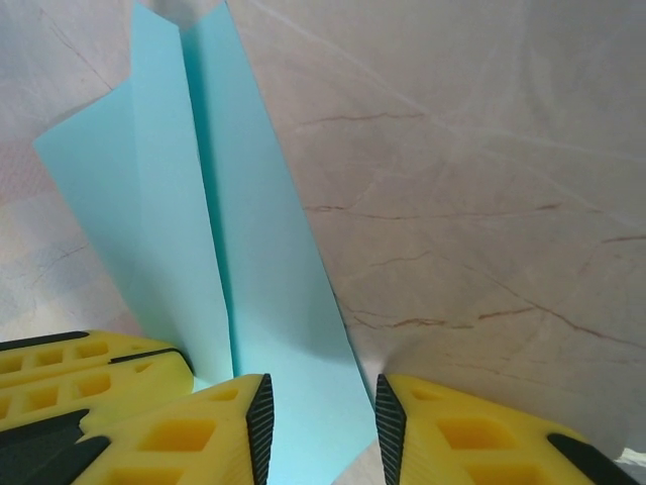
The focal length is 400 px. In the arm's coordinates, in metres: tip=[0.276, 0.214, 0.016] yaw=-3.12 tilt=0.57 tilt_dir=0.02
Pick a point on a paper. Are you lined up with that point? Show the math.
Paper: at (144, 214)
Going straight down, the gripper lands at: (341, 373)
Gap right in the image ≈ -0.066 m
Gap up in the image ≈ 0.029 m
Image right, in the arm's axes = (cos(yaw), sin(yaw)) = (cos(-3.12), sin(-3.12)) = (-1.000, -0.022)
Image up, in the arm's axes = (-sin(yaw), cos(yaw)) = (0.022, -1.000)
Move = gap right × image right + gap up × image up = -0.066 × (-1.000, -0.022) + 0.029 × (0.022, -1.000) = (0.067, -0.028) m
New position = tip + move = (0.276, 0.214) + (0.067, -0.028) = (0.343, 0.186) m
Distance to move = √(0.067² + (-0.028)²) = 0.073 m
Lined up (within 0.02 m)? 0.073 ≥ 0.02, so no
